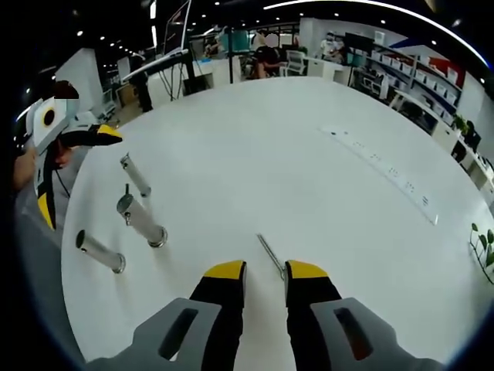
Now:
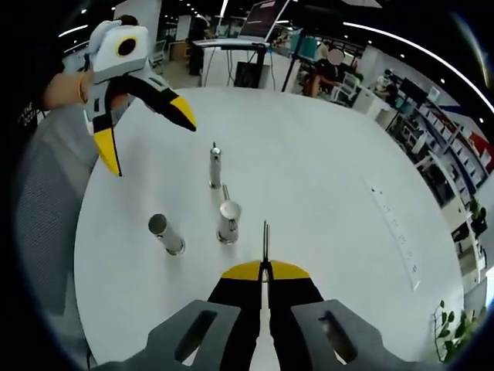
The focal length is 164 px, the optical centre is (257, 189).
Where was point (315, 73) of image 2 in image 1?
[257, 62]
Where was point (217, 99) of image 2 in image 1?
[151, 119]
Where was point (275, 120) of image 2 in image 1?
[207, 112]
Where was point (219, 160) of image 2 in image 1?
[130, 165]
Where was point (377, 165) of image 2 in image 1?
[334, 111]
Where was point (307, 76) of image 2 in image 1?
[252, 68]
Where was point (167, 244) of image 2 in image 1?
[100, 260]
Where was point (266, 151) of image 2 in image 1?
[195, 143]
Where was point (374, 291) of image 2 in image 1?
[383, 249]
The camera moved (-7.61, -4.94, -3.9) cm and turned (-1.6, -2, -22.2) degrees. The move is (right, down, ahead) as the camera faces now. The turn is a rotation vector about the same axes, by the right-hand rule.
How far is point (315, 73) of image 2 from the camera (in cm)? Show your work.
In image 1: (257, 62)
Lens distortion: too large to triangulate
Depth ≈ 169.2 cm
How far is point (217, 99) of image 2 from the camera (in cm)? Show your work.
In image 1: (151, 119)
Lens distortion: too large to triangulate
Depth ≈ 40.7 cm
